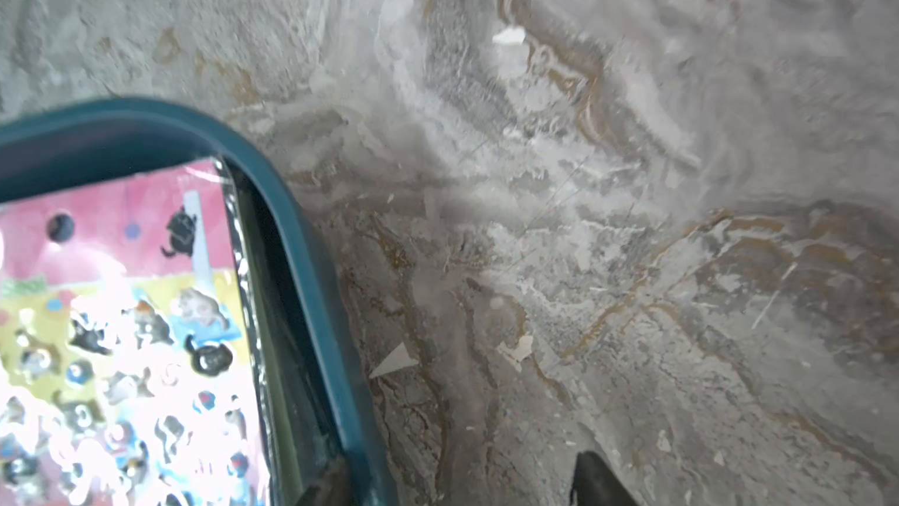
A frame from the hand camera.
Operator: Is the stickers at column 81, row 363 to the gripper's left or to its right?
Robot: left
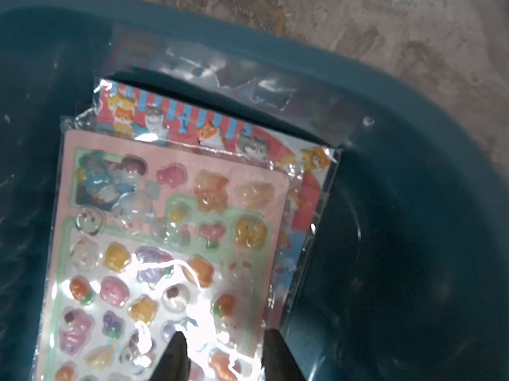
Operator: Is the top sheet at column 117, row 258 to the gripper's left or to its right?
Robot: left
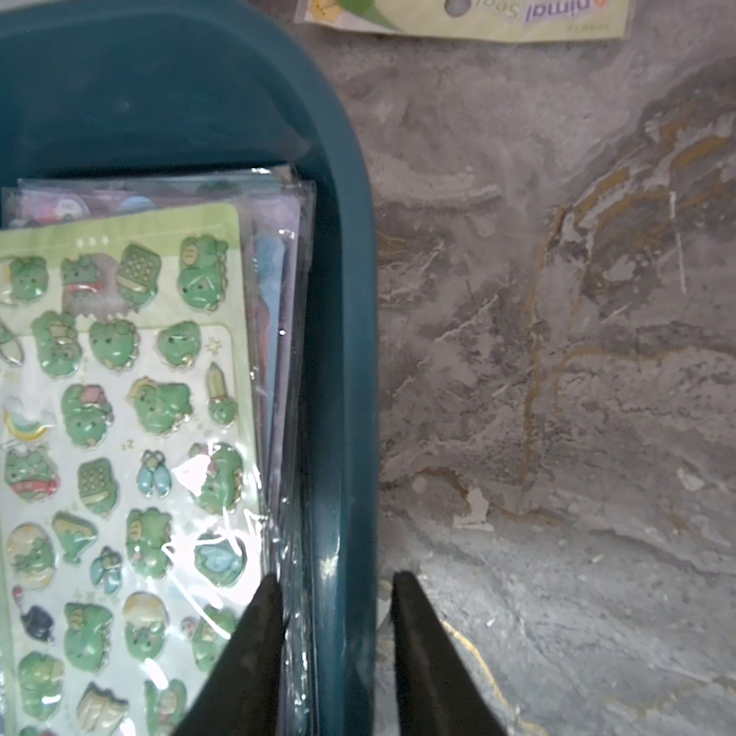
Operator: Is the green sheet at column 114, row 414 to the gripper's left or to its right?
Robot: left
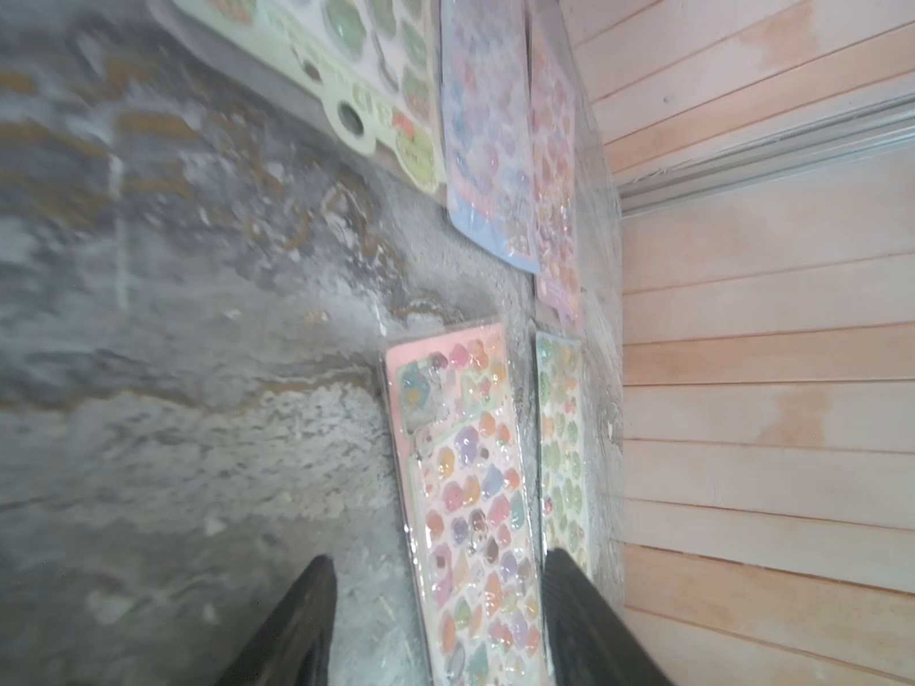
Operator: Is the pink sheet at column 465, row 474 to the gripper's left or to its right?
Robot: right
